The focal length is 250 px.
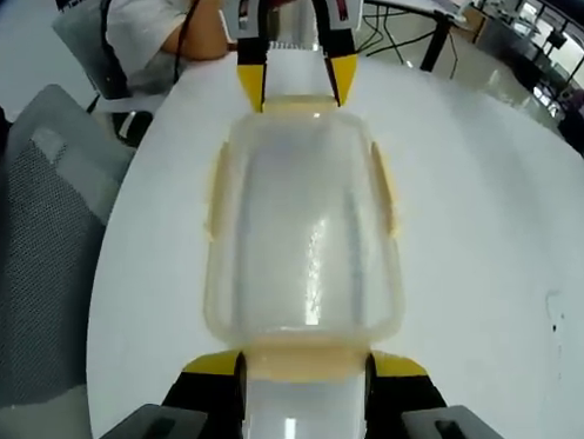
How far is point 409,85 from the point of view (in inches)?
13.95

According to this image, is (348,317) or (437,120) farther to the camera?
(437,120)

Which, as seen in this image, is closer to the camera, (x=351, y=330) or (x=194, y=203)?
(x=351, y=330)

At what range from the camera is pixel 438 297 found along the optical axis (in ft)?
0.655

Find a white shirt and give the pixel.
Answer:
[155,22]

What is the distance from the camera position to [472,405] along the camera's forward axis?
0.477 feet

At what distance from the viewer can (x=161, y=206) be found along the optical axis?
24.2cm

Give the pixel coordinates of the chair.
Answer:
(26, 277)

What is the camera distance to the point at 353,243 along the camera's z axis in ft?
0.685

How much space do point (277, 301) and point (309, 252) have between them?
0.160ft

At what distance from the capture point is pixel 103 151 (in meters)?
0.249

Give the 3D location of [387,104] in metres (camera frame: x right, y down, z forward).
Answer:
(0.137, -0.172, 0.321)

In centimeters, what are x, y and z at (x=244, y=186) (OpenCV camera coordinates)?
(-4.2, -3.0, 22.2)

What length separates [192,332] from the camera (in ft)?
0.612

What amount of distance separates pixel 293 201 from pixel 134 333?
0.194 metres

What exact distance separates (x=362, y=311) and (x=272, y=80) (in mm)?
337

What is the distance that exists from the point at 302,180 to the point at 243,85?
9.7 centimetres

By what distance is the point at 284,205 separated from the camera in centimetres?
21.4

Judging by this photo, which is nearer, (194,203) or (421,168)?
(194,203)
